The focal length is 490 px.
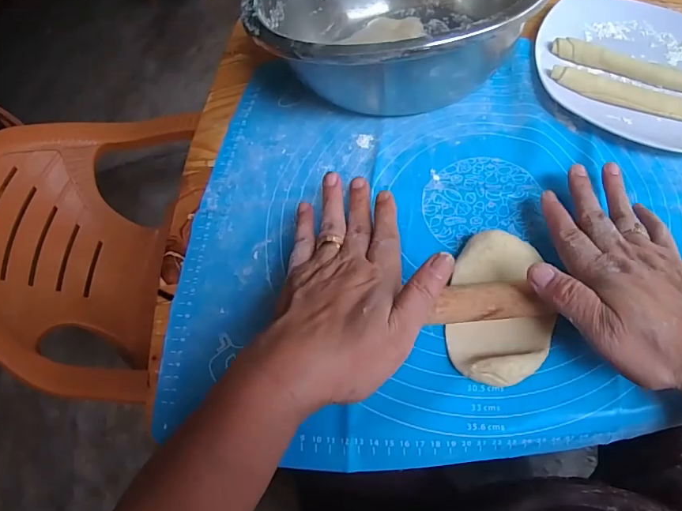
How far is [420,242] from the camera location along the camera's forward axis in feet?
1.167

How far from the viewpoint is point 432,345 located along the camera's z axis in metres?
0.315

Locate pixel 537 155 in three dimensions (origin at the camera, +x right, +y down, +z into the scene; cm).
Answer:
(15.5, -8.4, 36.7)

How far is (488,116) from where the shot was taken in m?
0.399

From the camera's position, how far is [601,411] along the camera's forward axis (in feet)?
0.872

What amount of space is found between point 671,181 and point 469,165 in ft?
0.560

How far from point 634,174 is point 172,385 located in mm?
403

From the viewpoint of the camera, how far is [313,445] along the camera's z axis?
30.5cm

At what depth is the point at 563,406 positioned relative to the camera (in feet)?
0.895

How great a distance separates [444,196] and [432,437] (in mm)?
181

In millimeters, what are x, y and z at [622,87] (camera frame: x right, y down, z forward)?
(236, -155, 358)

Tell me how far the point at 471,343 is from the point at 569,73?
0.255 meters

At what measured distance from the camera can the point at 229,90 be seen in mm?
495

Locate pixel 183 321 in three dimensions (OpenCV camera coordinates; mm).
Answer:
(-128, 49, 374)

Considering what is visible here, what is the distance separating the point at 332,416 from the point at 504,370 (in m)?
0.116

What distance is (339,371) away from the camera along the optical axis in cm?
25.4

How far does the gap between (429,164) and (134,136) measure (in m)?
0.720

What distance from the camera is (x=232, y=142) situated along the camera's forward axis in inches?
17.90
